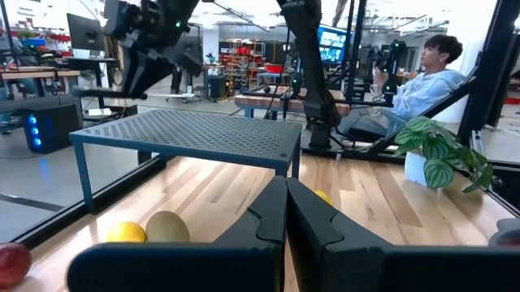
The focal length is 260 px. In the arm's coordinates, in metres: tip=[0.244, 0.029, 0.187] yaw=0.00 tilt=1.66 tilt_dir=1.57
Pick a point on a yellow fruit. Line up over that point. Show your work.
Yellow fruit: pixel (126, 233)
Spot straight below the gripper: below the picture
Offset right in the picture ≈ -0.189 m
Offset up in the picture ≈ 0.220 m
Picture right, in the arm's axes = (cos(yaw), sin(yaw)) = (cos(0.00), sin(0.00)) = (1.000, 0.000)
Picture up, in the arm's axes = (-sin(yaw), cos(yaw)) = (0.000, 1.000)
Move = offset right × picture right + offset up × picture up = -0.189 × (1.000, 0.000) + 0.220 × (0.000, 1.000) = (-0.189, 0.220) m
New position = tip + move = (0.244, 0.029) + (-0.189, 0.220) = (0.055, 0.249) m
Distance to move = √((-0.189)² + 0.220²) = 0.290 m
Lined up already (within 0.02 m)? 0.290 ≥ 0.02, so no
